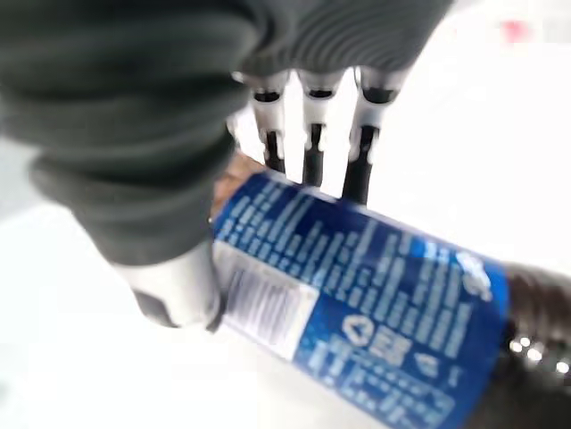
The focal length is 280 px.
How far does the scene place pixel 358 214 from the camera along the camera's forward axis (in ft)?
0.31

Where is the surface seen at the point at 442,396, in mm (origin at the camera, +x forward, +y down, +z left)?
(76, 45, -46)

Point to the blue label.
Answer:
(357,295)

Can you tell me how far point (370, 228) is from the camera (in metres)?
0.09

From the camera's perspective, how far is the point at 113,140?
0.04m

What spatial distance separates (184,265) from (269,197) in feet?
0.15

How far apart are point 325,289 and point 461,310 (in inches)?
1.41

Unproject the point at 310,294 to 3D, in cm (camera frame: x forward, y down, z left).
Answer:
(8.3, 2.0, -1.1)

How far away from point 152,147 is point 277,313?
0.06 m

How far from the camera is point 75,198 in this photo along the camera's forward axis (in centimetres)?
5.0

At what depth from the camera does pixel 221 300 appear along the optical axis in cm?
10.1

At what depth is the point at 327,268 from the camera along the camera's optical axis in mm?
84

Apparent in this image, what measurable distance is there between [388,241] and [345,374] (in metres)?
0.04

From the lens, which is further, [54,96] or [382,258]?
[382,258]

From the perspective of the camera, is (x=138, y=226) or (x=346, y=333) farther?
(x=346, y=333)

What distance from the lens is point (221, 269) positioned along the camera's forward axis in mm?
101

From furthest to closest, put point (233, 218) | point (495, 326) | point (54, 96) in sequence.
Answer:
point (233, 218)
point (495, 326)
point (54, 96)

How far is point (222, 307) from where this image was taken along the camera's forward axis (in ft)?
0.33
